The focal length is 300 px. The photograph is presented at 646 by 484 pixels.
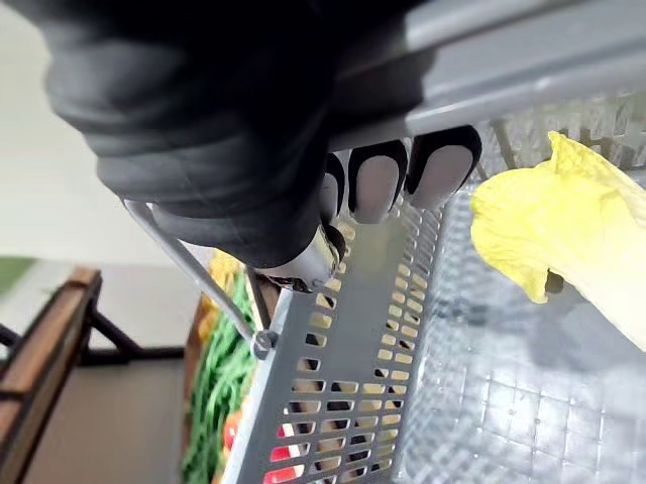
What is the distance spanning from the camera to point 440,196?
10.1 centimetres

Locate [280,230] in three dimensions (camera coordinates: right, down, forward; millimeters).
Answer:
(-8, -5, 68)

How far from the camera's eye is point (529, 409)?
0.759 ft

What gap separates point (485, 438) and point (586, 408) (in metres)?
0.075

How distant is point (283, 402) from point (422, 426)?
0.154 m

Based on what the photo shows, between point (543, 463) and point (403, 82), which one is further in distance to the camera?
point (543, 463)

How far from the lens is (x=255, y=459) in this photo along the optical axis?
0.176 meters

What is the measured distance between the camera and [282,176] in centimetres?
5.7

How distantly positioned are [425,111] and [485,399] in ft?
0.883

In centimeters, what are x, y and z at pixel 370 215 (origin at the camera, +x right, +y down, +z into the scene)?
(2.1, -1.4, 11.1)

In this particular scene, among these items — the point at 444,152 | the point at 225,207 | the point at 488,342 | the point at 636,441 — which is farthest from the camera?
the point at 488,342

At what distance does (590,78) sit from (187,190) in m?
0.073

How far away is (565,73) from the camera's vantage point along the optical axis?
52 millimetres

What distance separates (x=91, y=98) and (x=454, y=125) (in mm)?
65

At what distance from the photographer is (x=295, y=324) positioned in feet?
0.632

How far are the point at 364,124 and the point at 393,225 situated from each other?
213 mm

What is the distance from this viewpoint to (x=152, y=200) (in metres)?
0.058

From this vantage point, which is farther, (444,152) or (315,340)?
(315,340)

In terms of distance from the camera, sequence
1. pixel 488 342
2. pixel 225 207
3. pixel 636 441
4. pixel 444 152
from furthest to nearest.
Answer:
1. pixel 488 342
2. pixel 636 441
3. pixel 444 152
4. pixel 225 207

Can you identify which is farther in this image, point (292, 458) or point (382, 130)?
point (292, 458)

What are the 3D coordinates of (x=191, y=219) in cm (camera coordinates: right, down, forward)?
(-2.6, -0.7, 6.5)

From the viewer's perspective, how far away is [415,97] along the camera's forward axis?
0.207 ft

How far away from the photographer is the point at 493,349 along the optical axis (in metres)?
0.259
